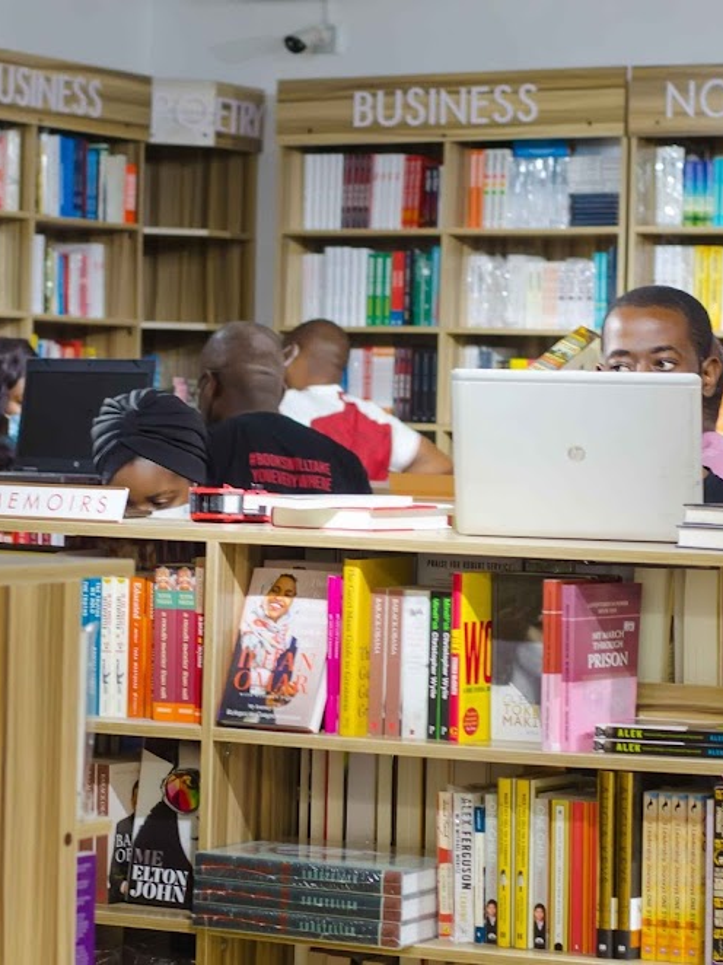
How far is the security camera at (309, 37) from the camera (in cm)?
847.7
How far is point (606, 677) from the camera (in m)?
3.57
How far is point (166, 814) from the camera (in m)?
3.91
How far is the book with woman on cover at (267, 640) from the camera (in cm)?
378.3
